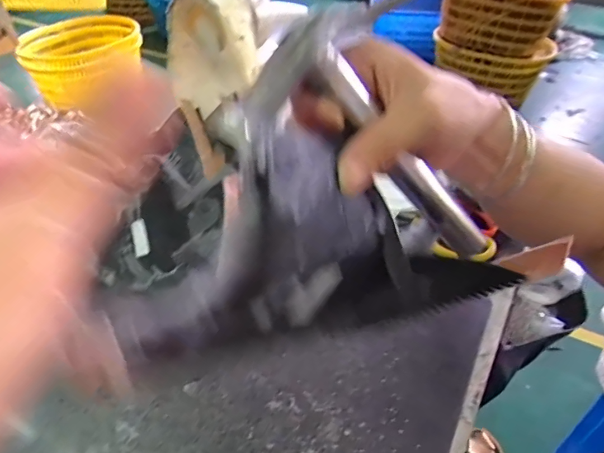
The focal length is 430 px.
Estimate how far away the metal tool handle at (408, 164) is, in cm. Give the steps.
Edge pixels: (320, 59), (475, 254)
Real size: about 14.2 cm
Size in the image = sqrt((475 - 320)^2 + (254 - 59)^2) = 249 px
Depth = focal length * real size / size in the image = 430 * 14.2 / 249 = 24.5 cm
